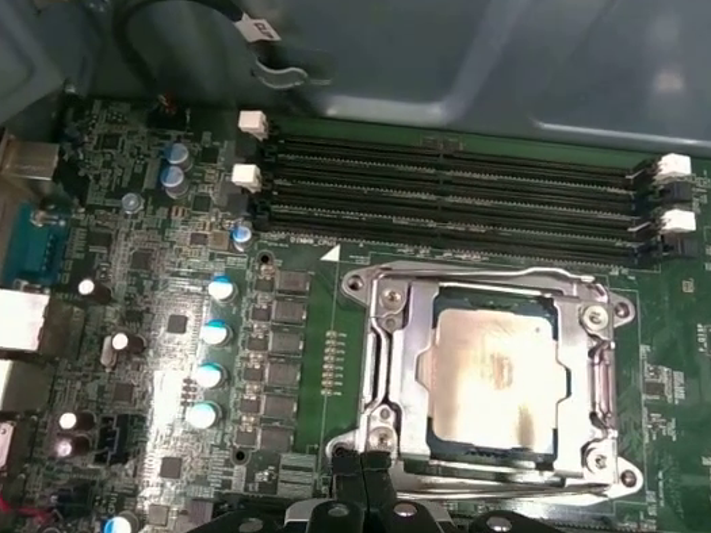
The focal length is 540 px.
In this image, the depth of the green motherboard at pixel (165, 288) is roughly 18.1 cm.
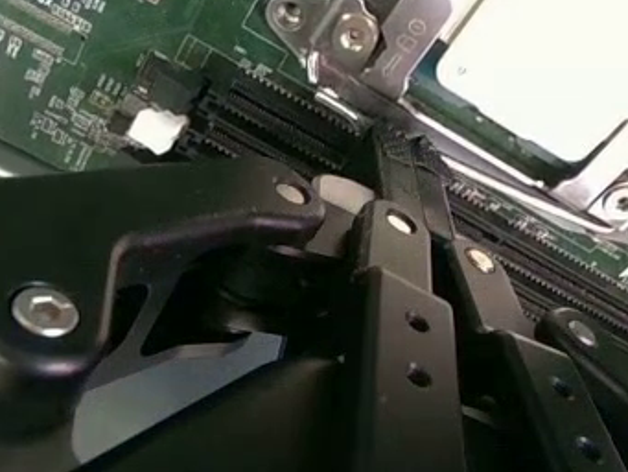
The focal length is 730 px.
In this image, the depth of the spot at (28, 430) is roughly 7.1 cm.
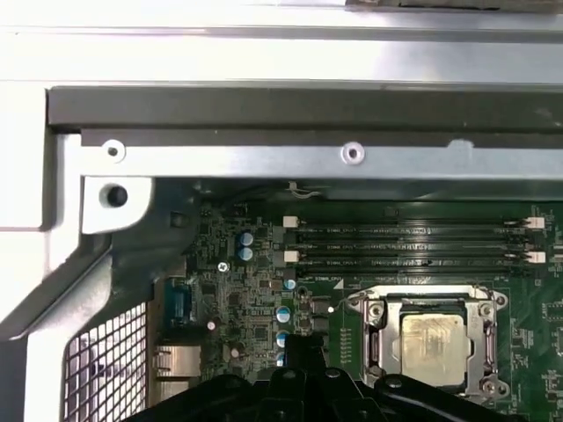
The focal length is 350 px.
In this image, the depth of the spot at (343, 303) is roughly 21.9 cm.
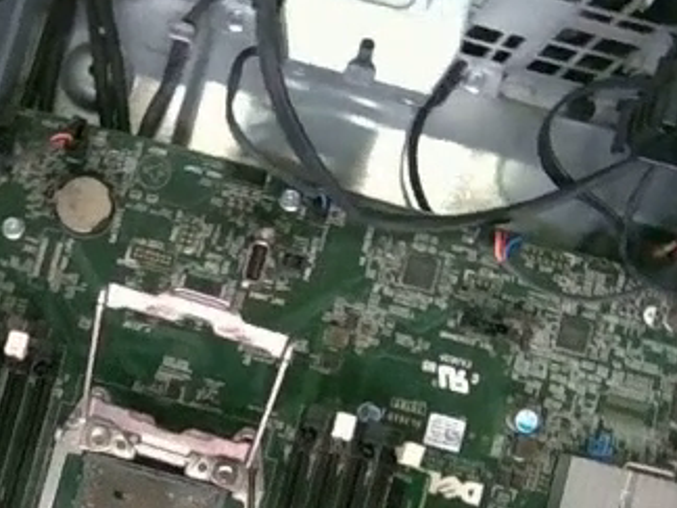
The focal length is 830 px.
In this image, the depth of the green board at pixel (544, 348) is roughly 30.8 cm.
